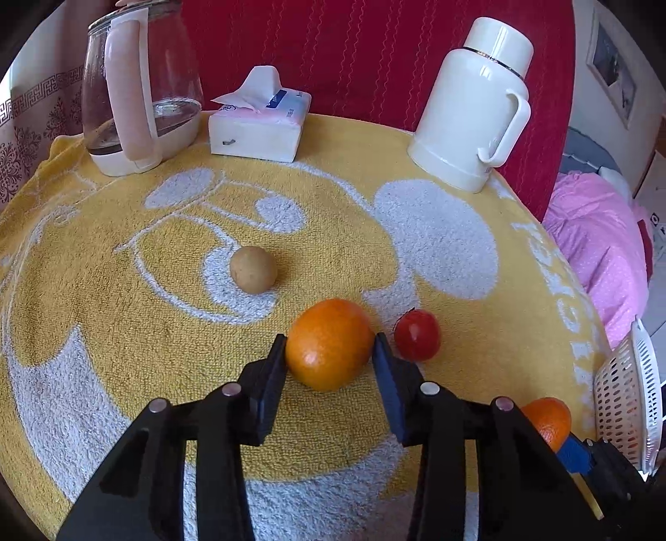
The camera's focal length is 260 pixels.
Depth-wise, which is further back, the tissue pack or the small brown fruit? Answer: the tissue pack
Which sits in front relative to the camera, the red tomato or the orange? Answer: the orange
Could you tell me how far apart the red tomato at (417, 335) and the orange at (330, 343) really are? In centimetres, please. Answer: about 5.2 cm
gripper aperture needed for the small brown fruit? In centimetres, please. Answer: about 2.6 cm
